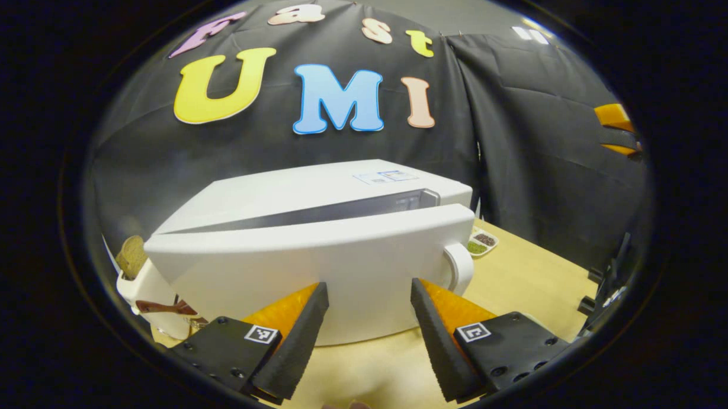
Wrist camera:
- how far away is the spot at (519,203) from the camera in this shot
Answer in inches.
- 29.3 in.
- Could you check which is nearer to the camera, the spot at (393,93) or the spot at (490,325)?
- The spot at (490,325).
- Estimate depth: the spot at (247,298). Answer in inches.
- 4.9 in.
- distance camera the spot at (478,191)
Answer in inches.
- 39.3 in.
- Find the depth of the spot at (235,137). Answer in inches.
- 16.2 in.
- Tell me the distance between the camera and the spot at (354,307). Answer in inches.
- 6.4 in.
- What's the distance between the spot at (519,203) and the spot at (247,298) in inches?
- 44.6 in.
